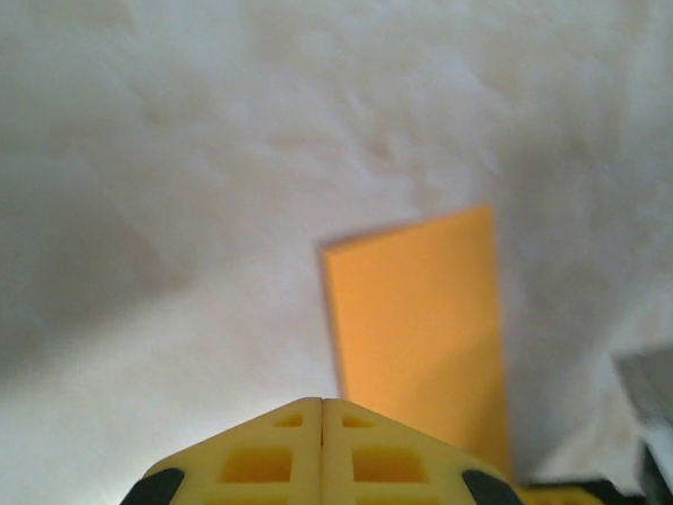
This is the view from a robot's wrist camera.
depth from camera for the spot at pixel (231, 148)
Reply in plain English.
The distance between the lens and the spot at pixel (231, 148) is 12.8 cm.

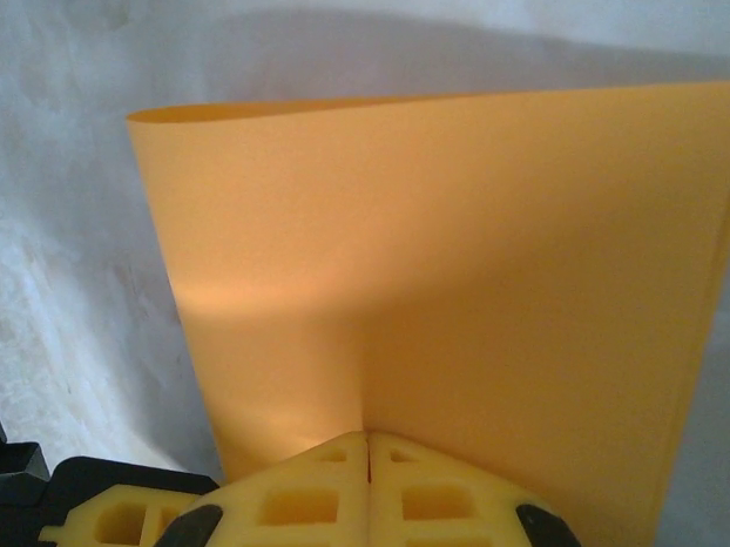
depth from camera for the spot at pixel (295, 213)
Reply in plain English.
The distance between the lens and the spot at pixel (295, 213) is 8.1 cm.

